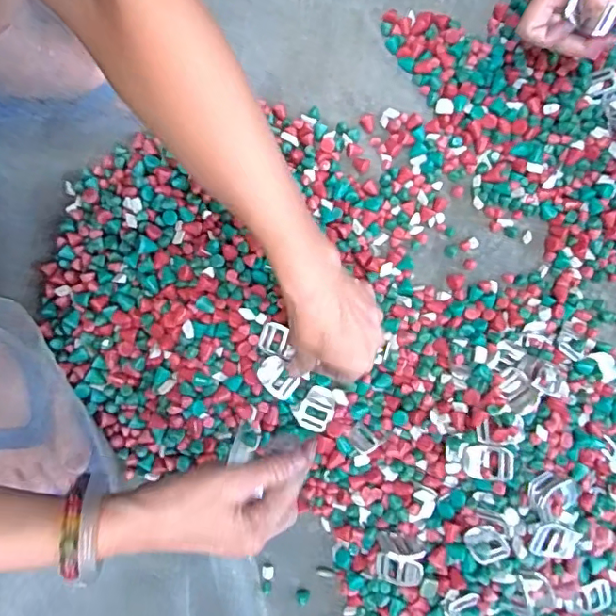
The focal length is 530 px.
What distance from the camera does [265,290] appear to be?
466 millimetres

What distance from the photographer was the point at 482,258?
50.6cm

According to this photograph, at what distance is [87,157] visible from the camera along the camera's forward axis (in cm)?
50.0

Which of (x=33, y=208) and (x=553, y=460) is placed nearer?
(x=553, y=460)

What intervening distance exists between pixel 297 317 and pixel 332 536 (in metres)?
0.223

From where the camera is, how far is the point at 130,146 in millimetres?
503

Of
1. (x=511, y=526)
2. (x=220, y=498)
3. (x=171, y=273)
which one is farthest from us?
(x=171, y=273)

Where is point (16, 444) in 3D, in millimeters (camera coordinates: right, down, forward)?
(-239, 112, 433)

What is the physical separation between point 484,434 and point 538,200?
23.1 centimetres

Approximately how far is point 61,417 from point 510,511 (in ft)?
1.220

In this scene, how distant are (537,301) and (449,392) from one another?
0.408 ft

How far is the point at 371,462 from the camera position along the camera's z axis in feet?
1.524

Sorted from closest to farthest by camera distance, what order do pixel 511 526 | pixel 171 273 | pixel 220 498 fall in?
1. pixel 220 498
2. pixel 511 526
3. pixel 171 273

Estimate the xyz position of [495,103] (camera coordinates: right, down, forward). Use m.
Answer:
(0.180, -0.197, 0.507)

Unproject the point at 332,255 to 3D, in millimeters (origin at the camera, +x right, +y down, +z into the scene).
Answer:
(17, -36, 361)

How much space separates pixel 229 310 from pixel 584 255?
0.337 m

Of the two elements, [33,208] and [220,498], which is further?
[33,208]

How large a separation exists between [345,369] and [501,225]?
229 millimetres

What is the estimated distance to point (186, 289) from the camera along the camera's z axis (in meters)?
0.466

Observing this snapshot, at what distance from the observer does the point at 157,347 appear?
18.53 inches

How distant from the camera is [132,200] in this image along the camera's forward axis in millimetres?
489

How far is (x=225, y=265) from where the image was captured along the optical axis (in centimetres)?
46.5
